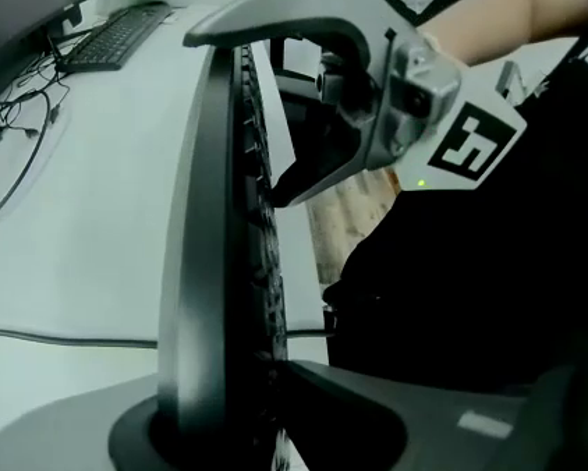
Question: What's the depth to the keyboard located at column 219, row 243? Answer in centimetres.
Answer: 5.6 cm

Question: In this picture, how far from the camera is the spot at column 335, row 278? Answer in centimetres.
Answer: 110.7 cm

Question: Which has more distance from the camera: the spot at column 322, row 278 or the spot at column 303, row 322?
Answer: the spot at column 322, row 278

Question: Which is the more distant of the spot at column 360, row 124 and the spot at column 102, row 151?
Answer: the spot at column 102, row 151

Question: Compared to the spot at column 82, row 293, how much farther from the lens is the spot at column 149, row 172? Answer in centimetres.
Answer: 7.0 cm

